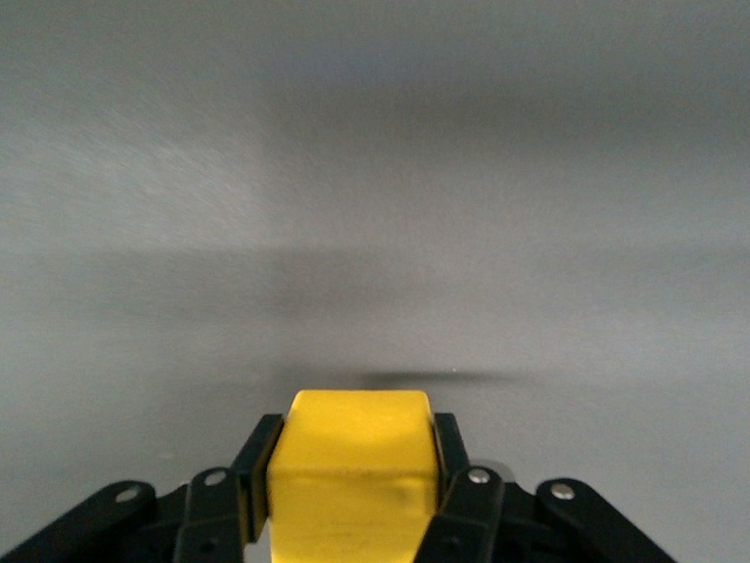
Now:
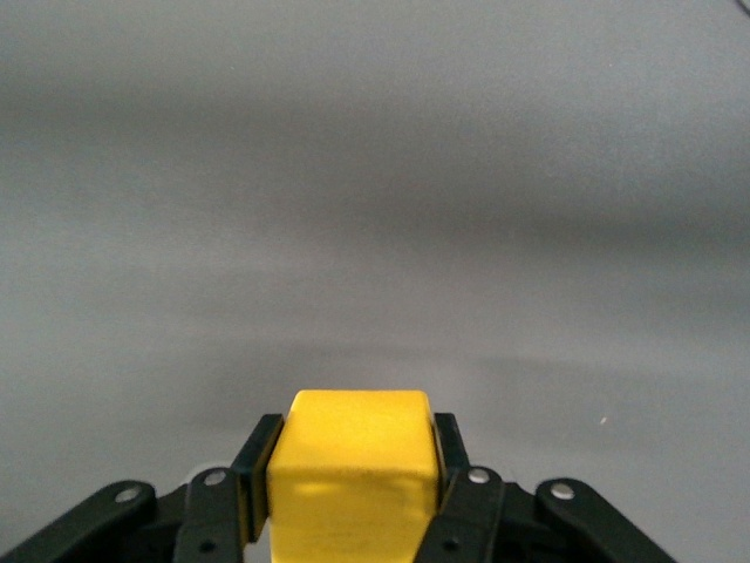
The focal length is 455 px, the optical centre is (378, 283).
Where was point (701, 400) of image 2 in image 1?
[546, 371]
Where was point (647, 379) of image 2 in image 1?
[465, 344]
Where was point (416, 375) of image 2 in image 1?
[114, 357]
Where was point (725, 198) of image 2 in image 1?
[563, 53]
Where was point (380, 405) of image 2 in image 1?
moved
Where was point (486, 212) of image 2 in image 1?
[189, 89]
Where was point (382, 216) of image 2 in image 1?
[19, 101]
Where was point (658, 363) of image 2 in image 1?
[479, 318]
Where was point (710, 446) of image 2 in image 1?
[563, 436]
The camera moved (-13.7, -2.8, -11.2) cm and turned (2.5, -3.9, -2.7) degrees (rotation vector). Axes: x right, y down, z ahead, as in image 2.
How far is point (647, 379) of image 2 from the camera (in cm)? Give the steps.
Same point in image 1: (465, 344)
Lens distortion: small
Corrected for the turn = (465, 344) rotated by (-2.5, 3.9, 2.7) degrees = (495, 370)
Shift in x = 495 - 647 = -152 px
Pixels from centre = 495 - 378 = 117 px
Depth = (focal length * move right - pixels from centre * move ahead) / shift = (455 * (-13.7) - 117 * (-11.2)) / (-152) = (-6233.5 - (-1310.4)) / (-152) = -4923.1 / (-152) = 32.4 cm
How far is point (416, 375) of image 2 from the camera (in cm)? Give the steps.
Same point in image 1: (114, 357)
Lens distortion: small
Corrected for the turn = (114, 357) rotated by (-2.5, 3.9, 2.7) degrees = (149, 363)
Shift in x = 149 - 416 = -267 px
Pixels from centre = 149 - 378 = -229 px
Depth = (focal length * move right - pixels from centre * move ahead) / shift = (455 * (-13.7) - (-229) * (-11.2)) / (-267) = (-6233.5 - 2564.8) / (-267) = -8798.3 / (-267) = 33.0 cm
